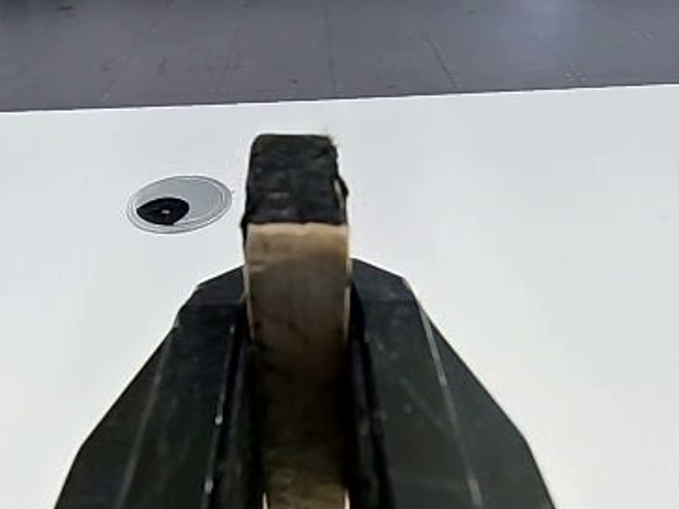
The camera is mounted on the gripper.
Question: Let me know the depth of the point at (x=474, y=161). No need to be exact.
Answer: approximately 34 centimetres

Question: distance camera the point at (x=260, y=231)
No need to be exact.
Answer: approximately 6 centimetres

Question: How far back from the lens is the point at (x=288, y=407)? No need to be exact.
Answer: approximately 7 centimetres

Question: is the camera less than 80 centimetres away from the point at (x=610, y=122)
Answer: yes

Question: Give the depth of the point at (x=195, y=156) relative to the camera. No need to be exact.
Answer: approximately 35 centimetres

